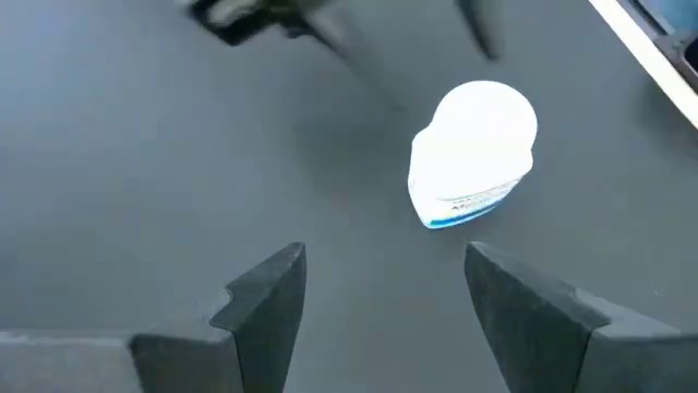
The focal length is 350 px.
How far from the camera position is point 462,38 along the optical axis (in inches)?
9.99

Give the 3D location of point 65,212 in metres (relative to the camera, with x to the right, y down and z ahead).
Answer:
(-0.196, 0.008, 0.239)

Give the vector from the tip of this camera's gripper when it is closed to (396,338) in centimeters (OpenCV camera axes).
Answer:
(1.4, 5.7, 8.4)

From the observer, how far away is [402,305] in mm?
199

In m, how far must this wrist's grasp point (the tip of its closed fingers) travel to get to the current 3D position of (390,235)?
0.104

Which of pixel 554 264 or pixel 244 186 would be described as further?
pixel 244 186

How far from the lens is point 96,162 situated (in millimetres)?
250

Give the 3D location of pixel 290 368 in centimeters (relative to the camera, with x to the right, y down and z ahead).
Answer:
(-3.4, 9.3, 19.4)

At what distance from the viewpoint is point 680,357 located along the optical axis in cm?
4.1

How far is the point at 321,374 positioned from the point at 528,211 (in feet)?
0.498

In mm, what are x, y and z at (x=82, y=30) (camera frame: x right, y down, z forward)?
(-227, -143, 293)

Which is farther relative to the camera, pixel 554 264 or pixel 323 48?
pixel 323 48

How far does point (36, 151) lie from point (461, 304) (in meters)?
0.315

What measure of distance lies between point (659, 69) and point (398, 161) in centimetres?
18.2

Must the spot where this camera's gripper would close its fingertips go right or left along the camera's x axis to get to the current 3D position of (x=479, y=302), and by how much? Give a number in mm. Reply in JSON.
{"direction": "right", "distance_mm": 24}

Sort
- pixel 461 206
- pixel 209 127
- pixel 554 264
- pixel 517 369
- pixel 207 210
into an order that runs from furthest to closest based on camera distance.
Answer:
pixel 209 127 > pixel 207 210 > pixel 554 264 > pixel 461 206 > pixel 517 369

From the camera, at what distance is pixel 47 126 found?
264 mm

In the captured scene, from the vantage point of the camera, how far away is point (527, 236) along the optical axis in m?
0.205

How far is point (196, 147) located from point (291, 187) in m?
0.077

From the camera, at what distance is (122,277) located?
0.220m

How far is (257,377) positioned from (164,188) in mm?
204

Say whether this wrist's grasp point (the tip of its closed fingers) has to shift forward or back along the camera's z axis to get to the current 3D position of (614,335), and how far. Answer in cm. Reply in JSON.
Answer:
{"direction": "back", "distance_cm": 5.6}

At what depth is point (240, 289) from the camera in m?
0.075

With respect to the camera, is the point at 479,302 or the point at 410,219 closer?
the point at 479,302

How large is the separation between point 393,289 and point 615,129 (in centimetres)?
17.3

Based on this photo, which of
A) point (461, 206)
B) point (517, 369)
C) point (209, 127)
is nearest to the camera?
point (517, 369)

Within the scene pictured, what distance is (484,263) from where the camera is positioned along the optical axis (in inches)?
3.52
